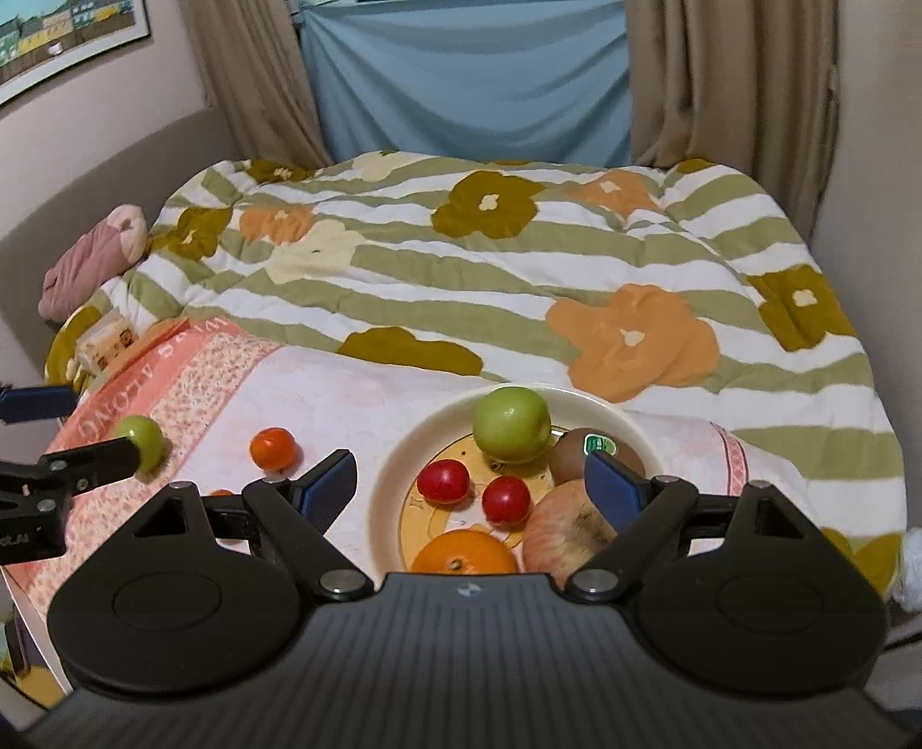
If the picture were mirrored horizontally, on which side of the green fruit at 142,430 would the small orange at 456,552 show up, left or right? Left.
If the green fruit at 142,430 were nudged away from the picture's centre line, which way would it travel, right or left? Left.
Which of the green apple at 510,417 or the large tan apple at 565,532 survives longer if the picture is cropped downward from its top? The large tan apple.
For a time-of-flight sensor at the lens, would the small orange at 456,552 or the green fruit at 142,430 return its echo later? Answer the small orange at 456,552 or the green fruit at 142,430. The green fruit.
